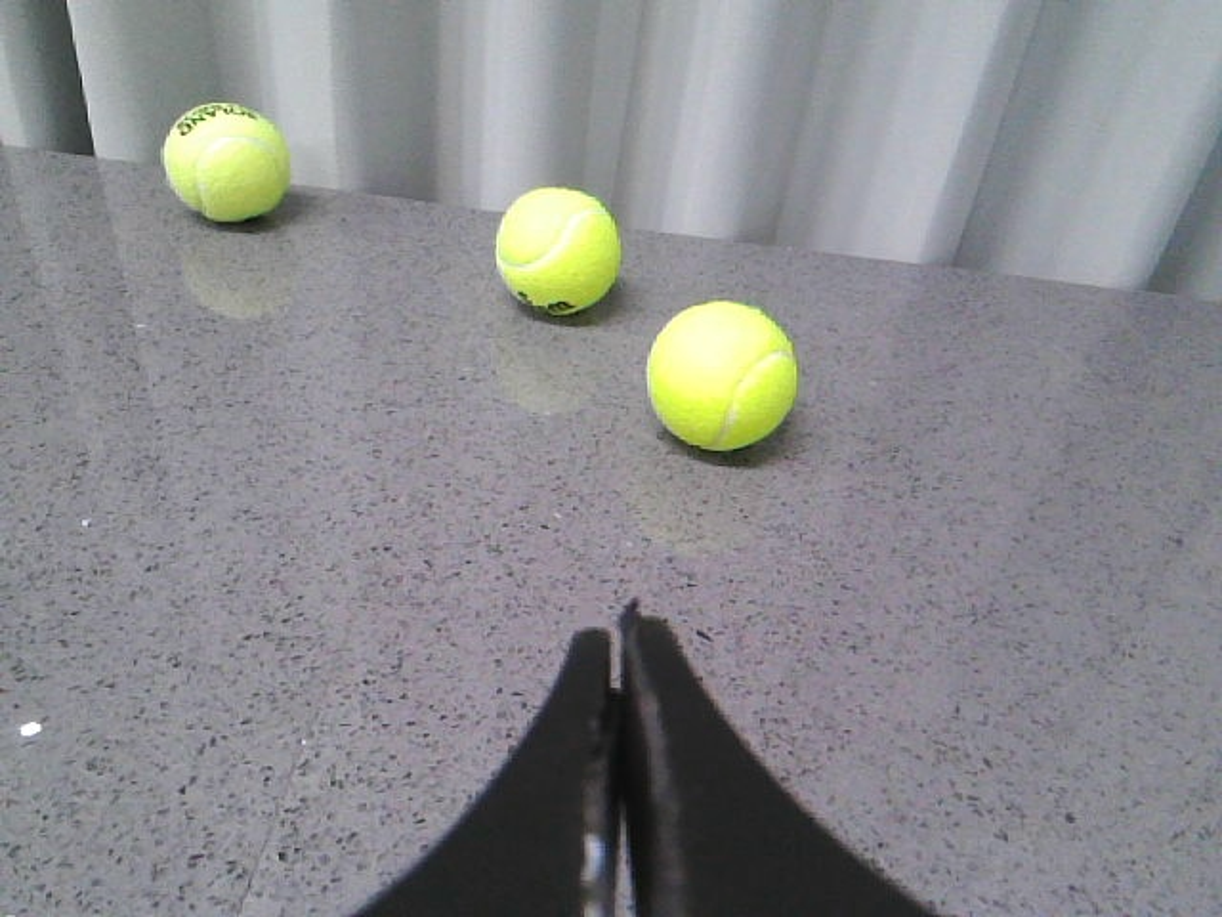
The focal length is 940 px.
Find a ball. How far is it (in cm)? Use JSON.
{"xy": [222, 151], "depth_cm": 52.1}
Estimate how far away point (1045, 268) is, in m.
0.653
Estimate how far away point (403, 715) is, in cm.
29.2
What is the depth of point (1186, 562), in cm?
39.8
